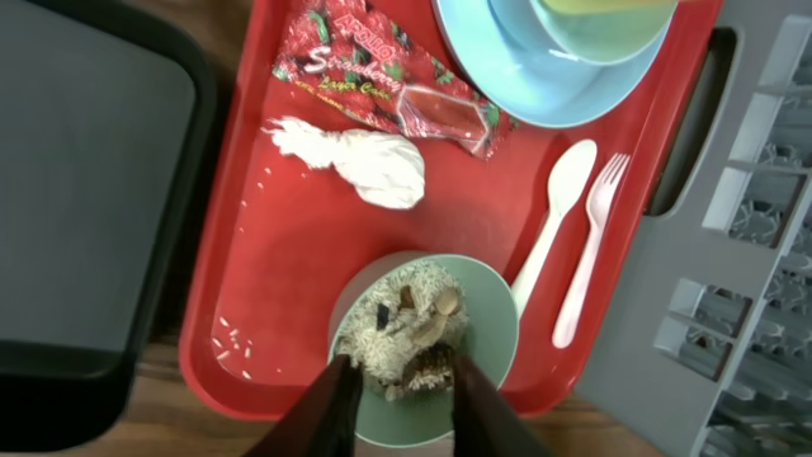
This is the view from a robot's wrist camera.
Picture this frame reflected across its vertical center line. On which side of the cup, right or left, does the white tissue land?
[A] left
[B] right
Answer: B
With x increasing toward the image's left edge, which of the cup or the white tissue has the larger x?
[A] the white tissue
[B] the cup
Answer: A
